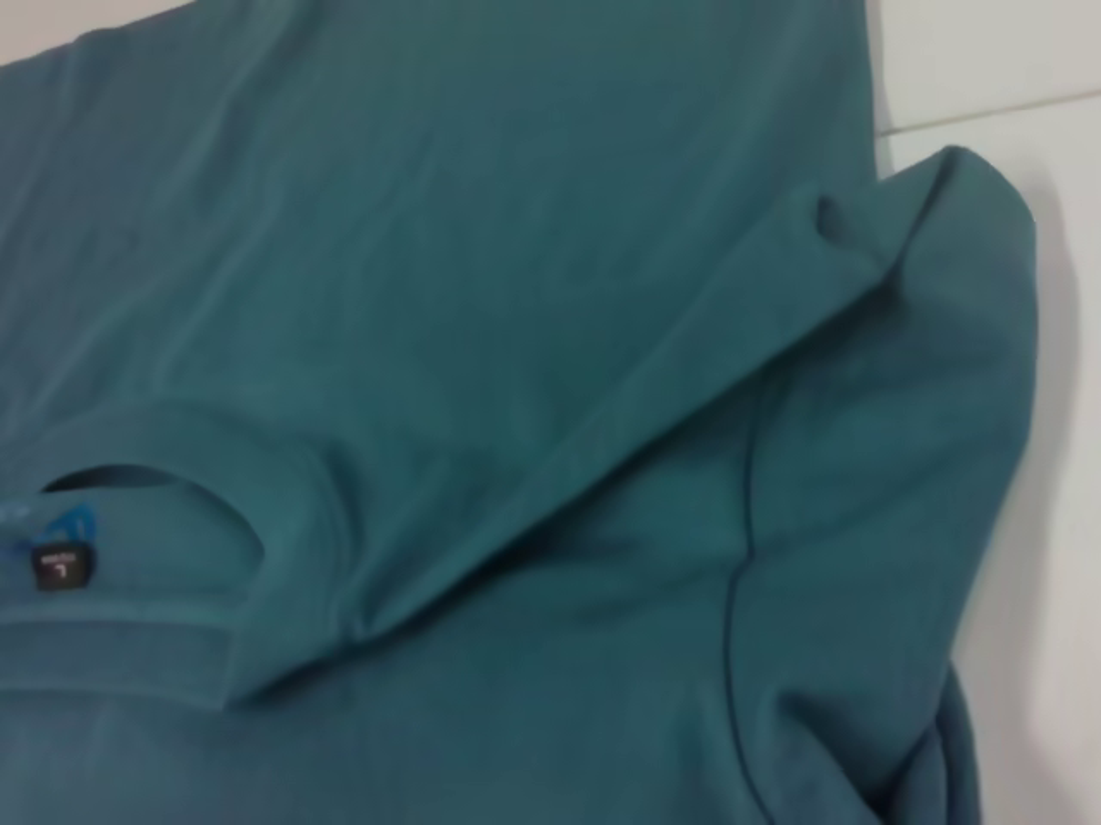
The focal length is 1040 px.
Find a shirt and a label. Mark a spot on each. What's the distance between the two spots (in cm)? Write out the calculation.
Shirt: at (518, 226), depth ≈ 32.9 cm
Label: at (61, 564), depth ≈ 31.3 cm
Offset across the image ≈ 17.1 cm
Depth offset = 32.9 − 31.3 = 1.6 cm
Total distance = √(offset across the image² + depth offset²) = √(17.1² + 1.6²) = 17.2 cm
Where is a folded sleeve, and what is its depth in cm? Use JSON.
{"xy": [929, 293], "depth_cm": 25.7}
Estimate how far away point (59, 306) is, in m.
0.390
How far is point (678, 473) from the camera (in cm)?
25.9
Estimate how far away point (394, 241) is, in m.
0.345
